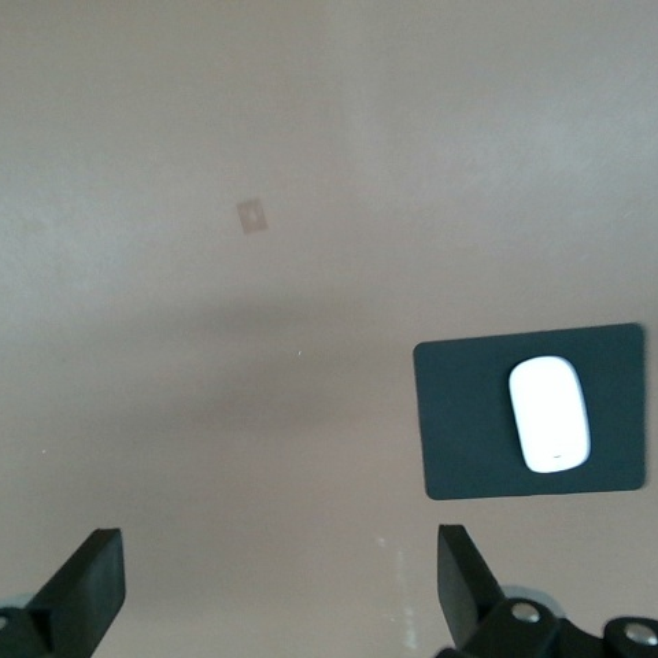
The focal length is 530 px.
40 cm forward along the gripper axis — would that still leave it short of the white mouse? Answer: no
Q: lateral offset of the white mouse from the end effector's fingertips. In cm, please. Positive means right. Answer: +21.8
